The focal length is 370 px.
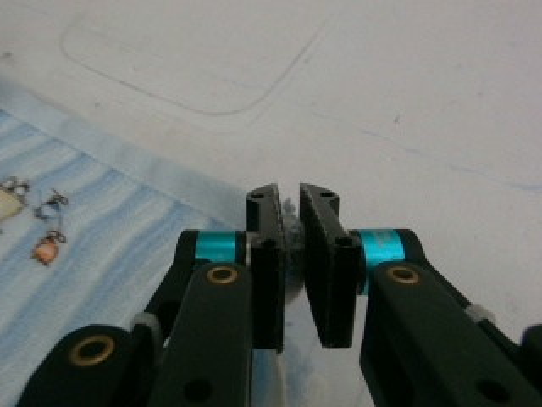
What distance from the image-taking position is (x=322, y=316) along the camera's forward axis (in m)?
0.08

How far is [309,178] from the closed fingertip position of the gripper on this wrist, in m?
0.05

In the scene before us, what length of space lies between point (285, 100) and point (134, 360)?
146mm

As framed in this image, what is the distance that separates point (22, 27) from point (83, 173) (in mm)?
136

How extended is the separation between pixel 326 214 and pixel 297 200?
0.199 feet

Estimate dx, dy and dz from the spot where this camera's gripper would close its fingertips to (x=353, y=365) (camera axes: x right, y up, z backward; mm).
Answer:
(24, -46, -7)

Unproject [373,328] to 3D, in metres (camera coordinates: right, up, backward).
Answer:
(0.019, -0.023, -0.069)

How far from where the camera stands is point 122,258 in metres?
0.14

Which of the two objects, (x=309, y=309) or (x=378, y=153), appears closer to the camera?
(x=309, y=309)

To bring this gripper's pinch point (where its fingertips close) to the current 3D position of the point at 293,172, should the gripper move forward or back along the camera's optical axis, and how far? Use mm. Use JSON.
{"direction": "forward", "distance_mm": 43}

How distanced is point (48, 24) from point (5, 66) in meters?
0.04

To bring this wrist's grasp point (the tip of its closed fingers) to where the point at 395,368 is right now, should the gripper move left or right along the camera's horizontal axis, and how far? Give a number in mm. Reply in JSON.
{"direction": "right", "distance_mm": 18}

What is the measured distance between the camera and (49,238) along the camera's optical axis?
148mm

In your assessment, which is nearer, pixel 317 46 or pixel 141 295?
pixel 141 295

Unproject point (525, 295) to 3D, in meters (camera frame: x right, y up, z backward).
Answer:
(0.084, -0.031, -0.126)

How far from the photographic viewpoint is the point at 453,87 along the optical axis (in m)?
0.17

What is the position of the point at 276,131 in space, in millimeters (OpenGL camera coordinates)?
(3, 33, -168)

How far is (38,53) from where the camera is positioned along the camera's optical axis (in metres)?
0.21

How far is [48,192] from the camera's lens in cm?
15.9

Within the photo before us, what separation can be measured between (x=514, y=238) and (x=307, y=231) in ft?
0.28

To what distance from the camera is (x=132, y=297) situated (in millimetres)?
133

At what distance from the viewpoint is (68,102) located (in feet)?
0.61

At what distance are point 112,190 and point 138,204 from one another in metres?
0.01

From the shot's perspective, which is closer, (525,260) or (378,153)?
(525,260)

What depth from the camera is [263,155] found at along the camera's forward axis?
161 millimetres

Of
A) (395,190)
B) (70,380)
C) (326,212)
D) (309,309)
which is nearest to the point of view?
(70,380)

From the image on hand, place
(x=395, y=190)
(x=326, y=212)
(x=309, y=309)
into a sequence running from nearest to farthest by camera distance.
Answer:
1. (x=326, y=212)
2. (x=309, y=309)
3. (x=395, y=190)
